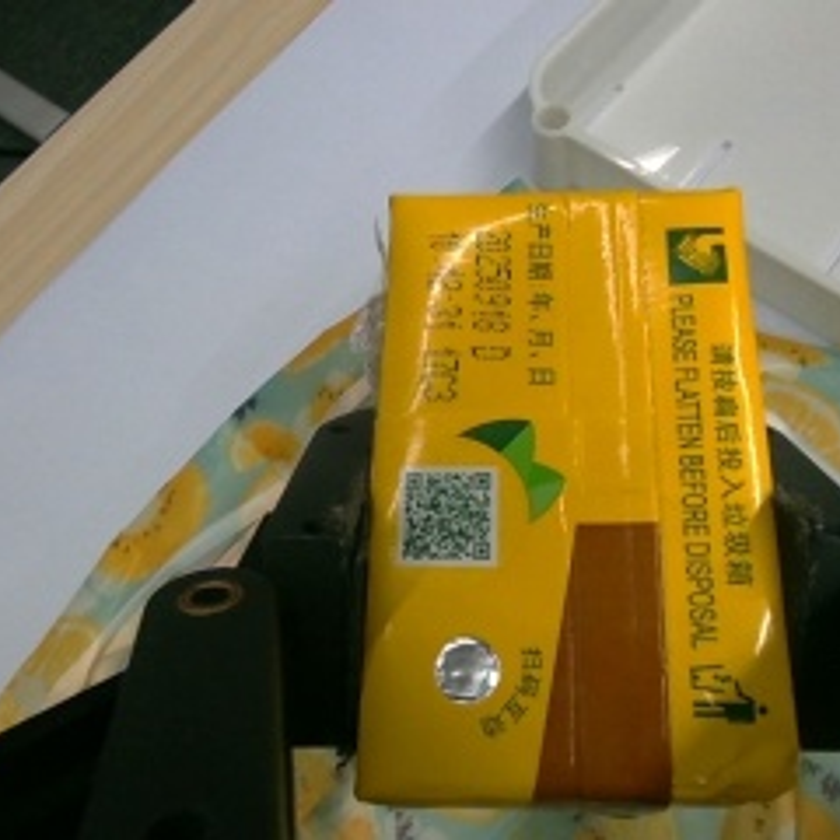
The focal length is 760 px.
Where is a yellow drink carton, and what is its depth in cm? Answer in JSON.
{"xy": [579, 488], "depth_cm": 8.0}
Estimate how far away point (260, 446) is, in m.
0.266
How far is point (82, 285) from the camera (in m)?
0.328
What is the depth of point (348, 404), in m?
0.241
